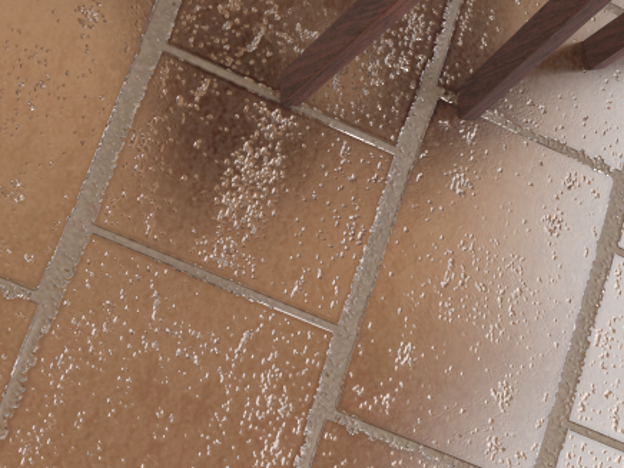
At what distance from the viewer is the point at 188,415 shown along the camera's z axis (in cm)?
185

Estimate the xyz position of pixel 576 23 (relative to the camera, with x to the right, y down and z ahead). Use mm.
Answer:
(354, -283, 1712)

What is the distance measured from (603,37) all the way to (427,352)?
60 centimetres

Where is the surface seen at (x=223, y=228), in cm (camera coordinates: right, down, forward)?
(-13, -1, 190)

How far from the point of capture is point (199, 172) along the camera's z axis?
1.90 m

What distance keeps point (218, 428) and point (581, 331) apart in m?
0.63

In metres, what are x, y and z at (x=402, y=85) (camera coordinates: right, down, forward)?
(0.15, -0.24, 2.03)

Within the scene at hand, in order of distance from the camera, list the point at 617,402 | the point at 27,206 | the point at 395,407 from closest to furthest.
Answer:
the point at 27,206
the point at 395,407
the point at 617,402

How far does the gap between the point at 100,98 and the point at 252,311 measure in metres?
0.39

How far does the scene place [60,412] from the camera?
5.86 ft

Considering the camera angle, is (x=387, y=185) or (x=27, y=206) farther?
(x=387, y=185)

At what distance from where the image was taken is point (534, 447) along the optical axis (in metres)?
2.03

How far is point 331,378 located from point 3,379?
49 cm

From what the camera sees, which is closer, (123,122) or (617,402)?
(123,122)

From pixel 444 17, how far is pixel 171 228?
582 mm

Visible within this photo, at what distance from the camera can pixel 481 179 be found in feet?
6.75

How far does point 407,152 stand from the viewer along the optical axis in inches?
79.5

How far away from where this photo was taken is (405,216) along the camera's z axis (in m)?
2.00

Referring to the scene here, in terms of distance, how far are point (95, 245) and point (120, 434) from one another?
0.89 ft

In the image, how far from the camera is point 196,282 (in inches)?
73.9

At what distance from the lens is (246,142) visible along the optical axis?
6.33ft

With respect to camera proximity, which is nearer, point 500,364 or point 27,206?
point 27,206

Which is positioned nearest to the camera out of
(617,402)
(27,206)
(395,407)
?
(27,206)
